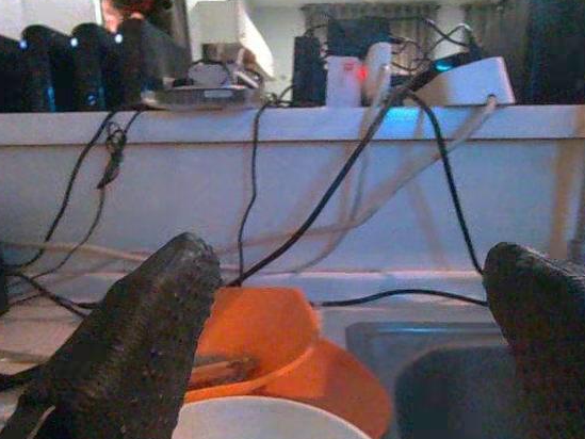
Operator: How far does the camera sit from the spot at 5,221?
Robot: The distance between the lens and the spot at 5,221 is 546 mm.
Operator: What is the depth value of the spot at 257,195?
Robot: The distance between the lens and the spot at 257,195 is 512 mm.
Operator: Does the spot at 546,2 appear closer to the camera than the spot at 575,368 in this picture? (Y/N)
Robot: N
